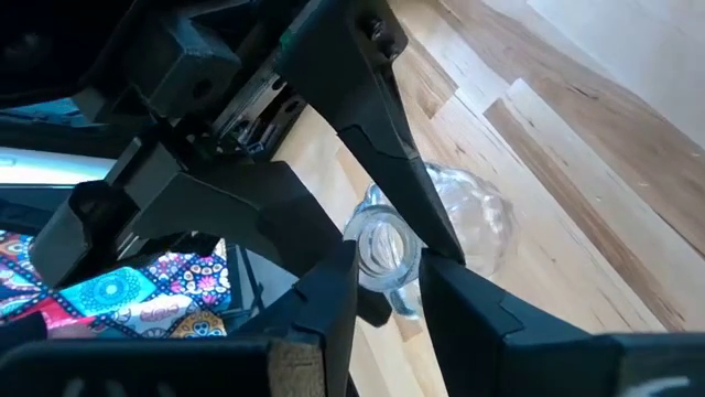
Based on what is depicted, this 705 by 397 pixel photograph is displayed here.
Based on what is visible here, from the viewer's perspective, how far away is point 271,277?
2.114m

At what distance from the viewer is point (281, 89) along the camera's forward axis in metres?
0.117

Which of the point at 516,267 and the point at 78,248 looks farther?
the point at 516,267

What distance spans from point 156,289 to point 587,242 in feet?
7.036

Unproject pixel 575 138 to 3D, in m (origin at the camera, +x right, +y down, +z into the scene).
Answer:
(0.171, -0.047, 0.280)

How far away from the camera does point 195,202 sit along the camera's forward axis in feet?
0.338

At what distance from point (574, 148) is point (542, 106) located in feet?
0.148

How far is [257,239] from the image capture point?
11.0 cm

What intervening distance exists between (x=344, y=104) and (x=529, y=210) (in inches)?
10.23

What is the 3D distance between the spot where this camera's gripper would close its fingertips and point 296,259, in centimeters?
3.0

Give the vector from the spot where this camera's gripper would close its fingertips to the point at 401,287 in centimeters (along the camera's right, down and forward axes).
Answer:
(0.2, 0.9, 0.0)

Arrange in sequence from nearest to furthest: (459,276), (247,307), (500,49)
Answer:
(459,276) → (500,49) → (247,307)

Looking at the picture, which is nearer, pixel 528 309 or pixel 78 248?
pixel 528 309

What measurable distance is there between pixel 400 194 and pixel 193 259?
7.637 feet

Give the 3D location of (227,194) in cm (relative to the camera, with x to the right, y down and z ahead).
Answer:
(-3.8, -0.1, 10.3)

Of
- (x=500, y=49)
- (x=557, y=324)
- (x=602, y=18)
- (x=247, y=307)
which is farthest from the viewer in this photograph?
(x=247, y=307)

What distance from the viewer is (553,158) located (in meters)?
0.291

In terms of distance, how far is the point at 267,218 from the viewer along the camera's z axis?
0.107m

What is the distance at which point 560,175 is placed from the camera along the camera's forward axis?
288mm

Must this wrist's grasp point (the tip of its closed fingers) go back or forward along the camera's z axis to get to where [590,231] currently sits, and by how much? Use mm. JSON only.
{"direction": "forward", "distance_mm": 161}

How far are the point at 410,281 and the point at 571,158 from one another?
9.42 inches

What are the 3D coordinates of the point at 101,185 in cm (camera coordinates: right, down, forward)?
(-8.4, -0.4, 11.5)

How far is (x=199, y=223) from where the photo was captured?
106 millimetres

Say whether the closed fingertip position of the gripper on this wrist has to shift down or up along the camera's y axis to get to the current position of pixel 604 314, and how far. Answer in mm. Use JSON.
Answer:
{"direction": "down", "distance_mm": 68}

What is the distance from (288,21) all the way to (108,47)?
0.045m

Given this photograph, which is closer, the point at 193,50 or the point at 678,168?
the point at 193,50

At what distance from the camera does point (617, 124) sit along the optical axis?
0.858 ft
